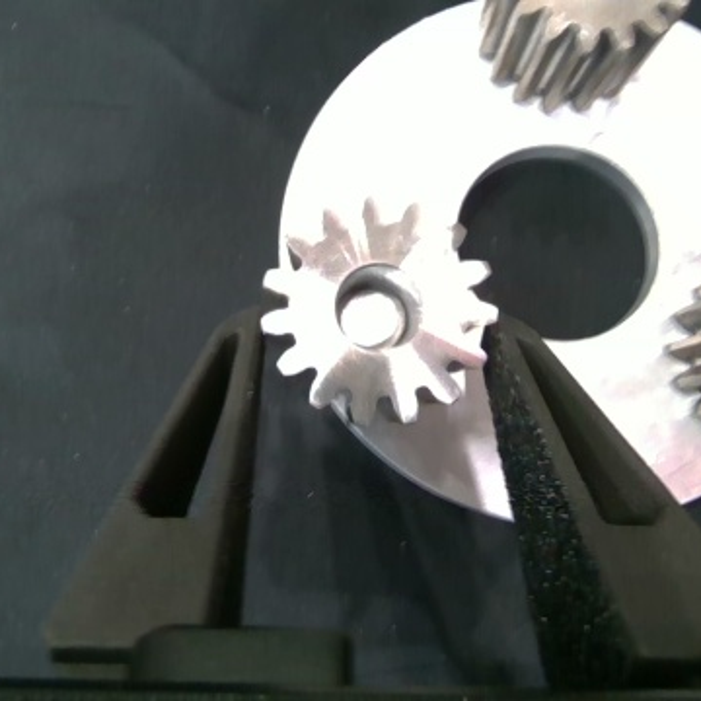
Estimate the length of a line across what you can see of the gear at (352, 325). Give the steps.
True span ≈ 4.1 cm
Opposite edges: (279, 362), (479, 262)
Span in the image = √((479 - 279)² + (362 - 262)²) = 224 px
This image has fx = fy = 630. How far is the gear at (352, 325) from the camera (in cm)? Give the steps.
Depth = focal length · true span / span in the image = 630 · 4.1 / 224 = 11.5 cm
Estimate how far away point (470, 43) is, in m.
0.16
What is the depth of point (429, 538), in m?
0.15
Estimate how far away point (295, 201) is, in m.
0.16
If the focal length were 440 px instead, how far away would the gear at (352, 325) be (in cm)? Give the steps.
Depth = focal length · true span / span in the image = 440 · 4.1 / 224 = 8.1 cm
